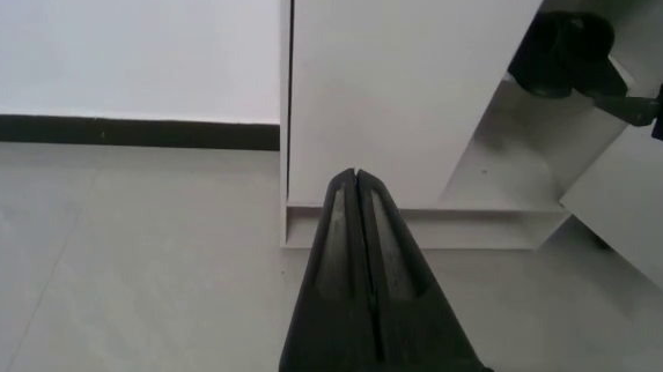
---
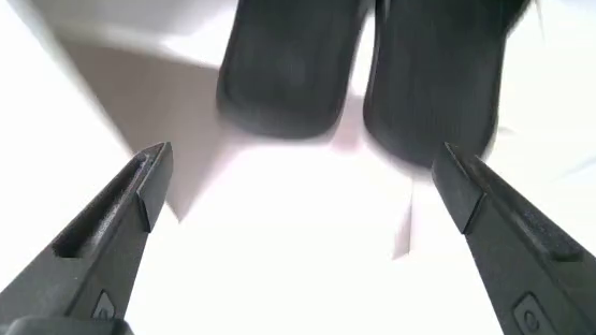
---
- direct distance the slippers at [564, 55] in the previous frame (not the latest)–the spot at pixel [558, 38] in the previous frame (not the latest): 23 millimetres
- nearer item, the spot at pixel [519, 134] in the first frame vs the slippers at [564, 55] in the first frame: the slippers at [564, 55] in the first frame
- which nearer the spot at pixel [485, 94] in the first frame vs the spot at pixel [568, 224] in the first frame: the spot at pixel [485, 94] in the first frame
